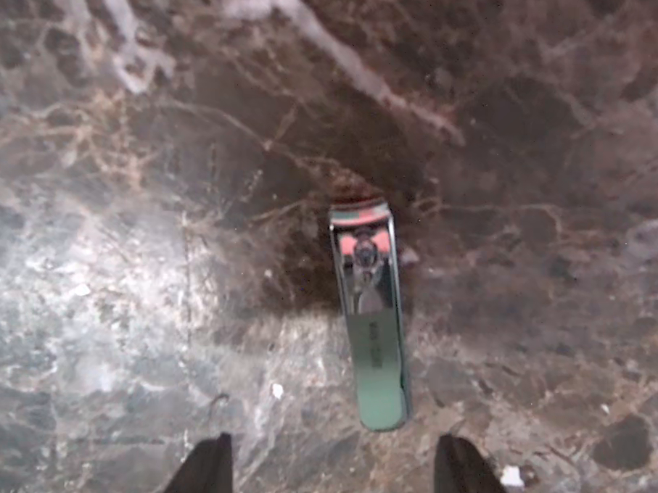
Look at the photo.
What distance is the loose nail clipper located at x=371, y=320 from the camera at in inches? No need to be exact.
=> 4 inches
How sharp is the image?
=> Somewhat blurry and soft.
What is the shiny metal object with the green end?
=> It is a nail clipper.
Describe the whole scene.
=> A nail clipper with a green handle end lies on a dark brown, marble-patterned surface with pale veins. Light reflects off the left side of the surface, and a few small white specks are scattered on it. Two dark gripper tips show at the bottom edge.
